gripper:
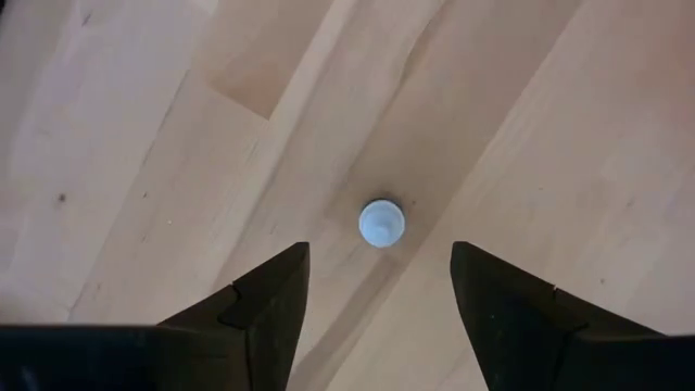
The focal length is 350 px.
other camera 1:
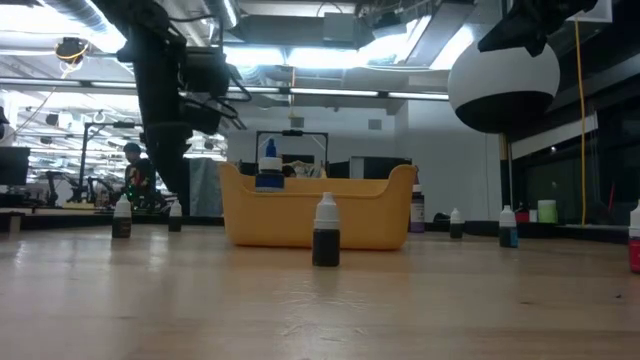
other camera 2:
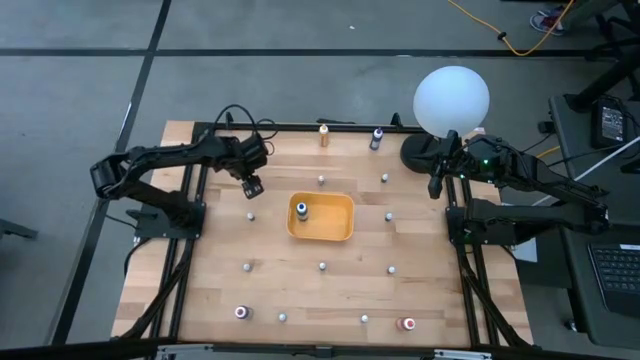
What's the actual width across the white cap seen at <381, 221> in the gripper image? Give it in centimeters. about 2.0 centimeters
